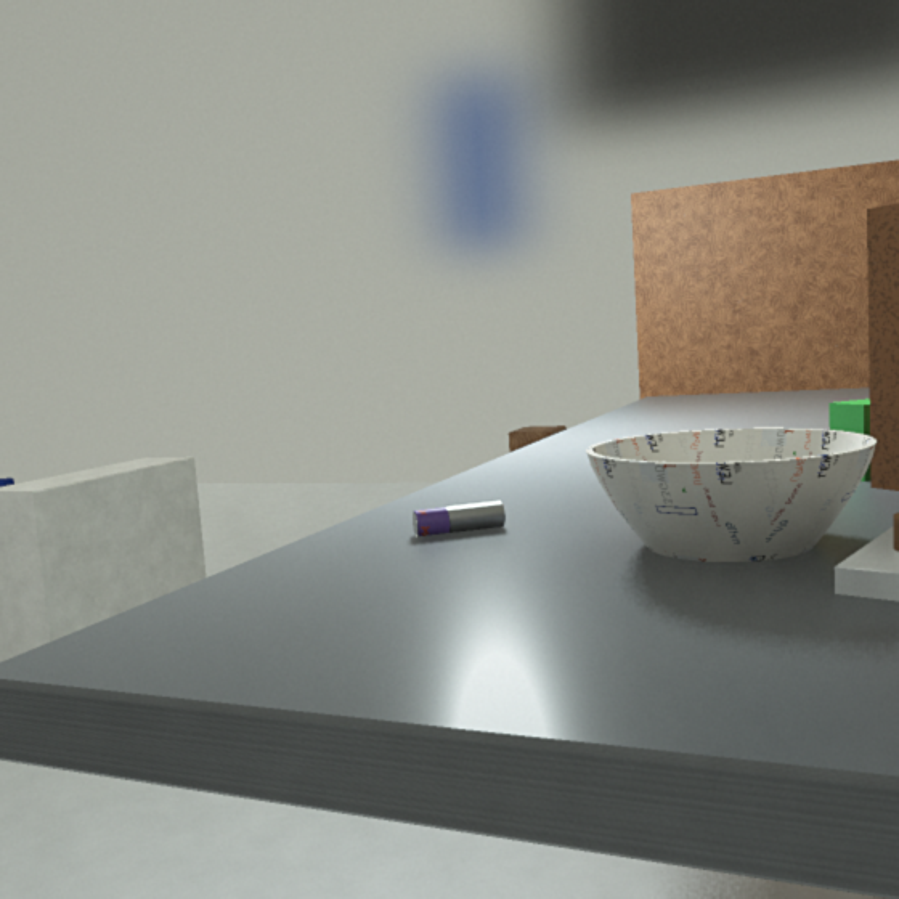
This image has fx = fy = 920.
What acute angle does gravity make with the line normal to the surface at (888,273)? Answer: 90 degrees
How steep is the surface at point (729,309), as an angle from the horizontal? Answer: 90 degrees
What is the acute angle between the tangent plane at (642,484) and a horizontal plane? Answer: 68 degrees
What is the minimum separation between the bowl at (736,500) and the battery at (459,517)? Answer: 0.067 m
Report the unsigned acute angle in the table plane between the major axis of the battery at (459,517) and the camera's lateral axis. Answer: 14 degrees
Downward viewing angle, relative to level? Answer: 6 degrees
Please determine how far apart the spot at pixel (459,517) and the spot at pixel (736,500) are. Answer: 0.167 m
